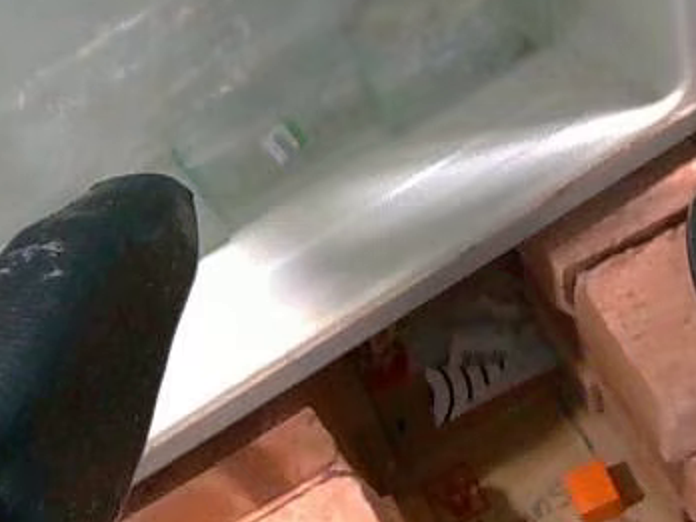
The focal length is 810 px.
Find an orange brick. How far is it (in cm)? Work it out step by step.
Location: (647, 335)
Edges: (620, 254), (693, 453)
Apparent span = sqrt((693 - 620)**2 + (453 - 254)**2) = 212 px
True span ~ 9.9 cm
Distance = focal length * true span / apparent span = 810 * 9.9 / 212 = 37.8 cm
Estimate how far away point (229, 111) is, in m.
0.401
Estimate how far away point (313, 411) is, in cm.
41.3
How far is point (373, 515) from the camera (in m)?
0.414
